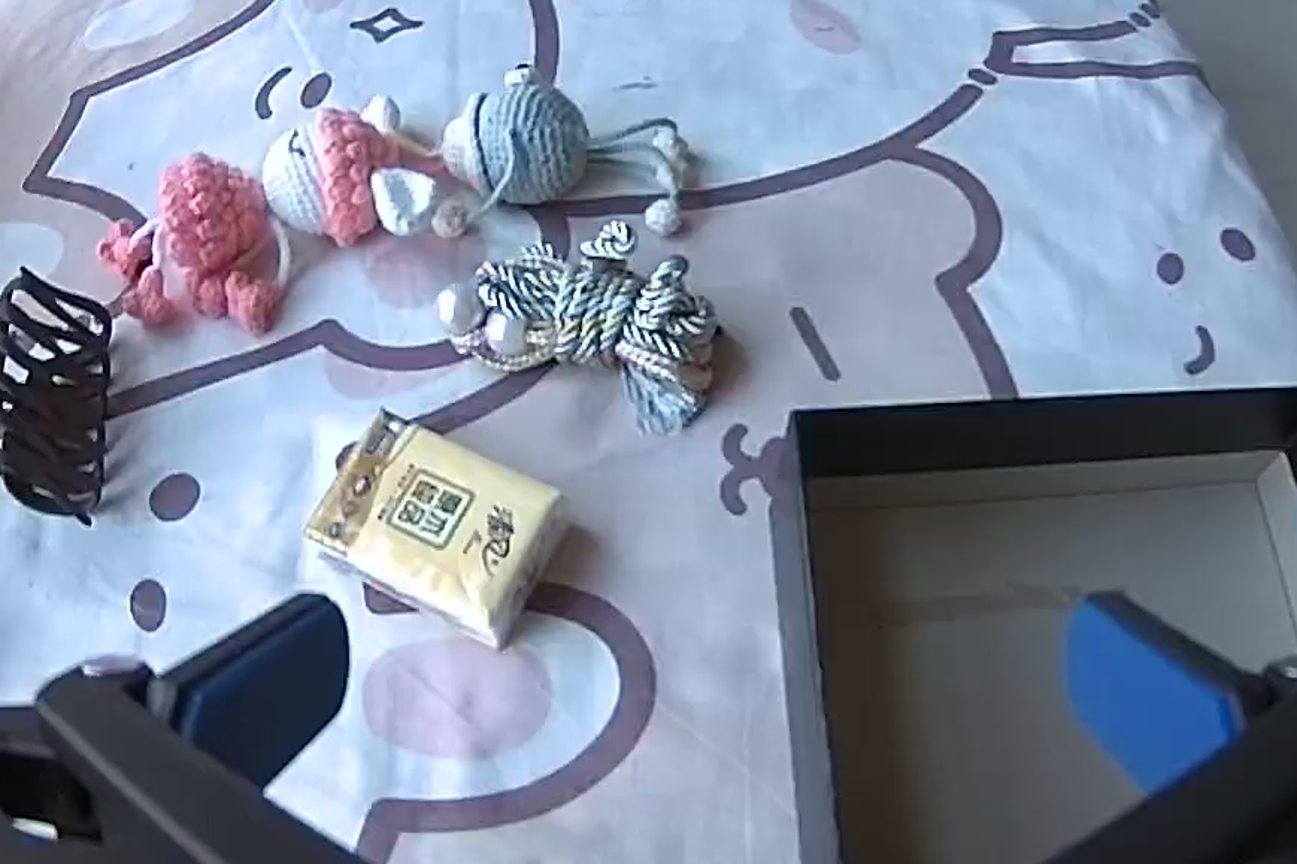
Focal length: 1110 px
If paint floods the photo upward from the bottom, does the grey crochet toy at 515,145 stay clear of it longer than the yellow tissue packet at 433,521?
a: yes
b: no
a
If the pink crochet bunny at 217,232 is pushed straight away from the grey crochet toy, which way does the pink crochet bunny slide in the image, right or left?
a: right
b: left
b
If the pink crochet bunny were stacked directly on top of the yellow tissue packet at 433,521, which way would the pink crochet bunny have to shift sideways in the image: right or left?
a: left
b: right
b
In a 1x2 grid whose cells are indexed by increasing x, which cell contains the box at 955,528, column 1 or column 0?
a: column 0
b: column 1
b
